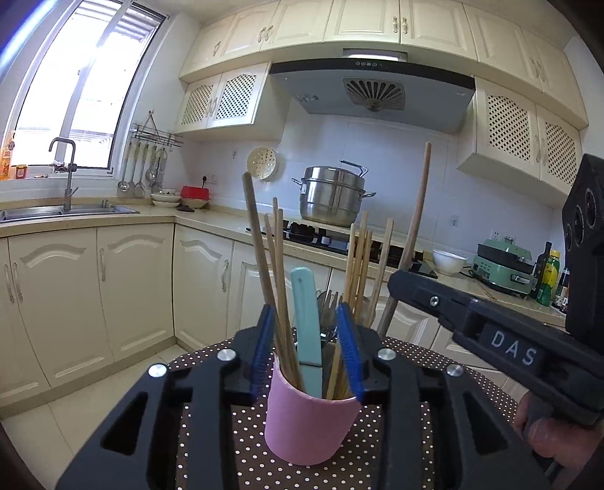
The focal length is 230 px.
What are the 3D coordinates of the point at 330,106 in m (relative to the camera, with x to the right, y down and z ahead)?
(0.149, -0.814, 1.109)

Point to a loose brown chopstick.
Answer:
[261,256]

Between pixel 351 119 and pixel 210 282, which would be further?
pixel 351 119

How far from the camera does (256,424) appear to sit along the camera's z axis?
195 millimetres

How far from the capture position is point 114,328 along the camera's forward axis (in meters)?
0.74

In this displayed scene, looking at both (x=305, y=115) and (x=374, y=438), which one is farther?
(x=305, y=115)

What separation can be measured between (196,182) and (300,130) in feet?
3.00

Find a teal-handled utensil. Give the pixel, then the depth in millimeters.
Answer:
[307, 320], 201 millimeters

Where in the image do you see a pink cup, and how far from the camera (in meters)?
(308,426), 0.138 meters

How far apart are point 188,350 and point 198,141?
146.3cm

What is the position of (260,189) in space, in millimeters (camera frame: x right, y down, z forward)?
(-285, -408, 1448)

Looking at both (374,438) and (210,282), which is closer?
(374,438)

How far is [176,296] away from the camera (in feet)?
3.54

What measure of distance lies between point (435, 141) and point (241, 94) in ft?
3.68

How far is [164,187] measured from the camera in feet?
4.57

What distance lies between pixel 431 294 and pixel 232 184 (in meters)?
1.60

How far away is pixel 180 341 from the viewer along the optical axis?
113.7 centimetres

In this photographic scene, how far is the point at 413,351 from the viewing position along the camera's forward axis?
38.3cm

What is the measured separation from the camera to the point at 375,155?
1.15 m

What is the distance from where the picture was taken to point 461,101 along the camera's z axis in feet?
2.08
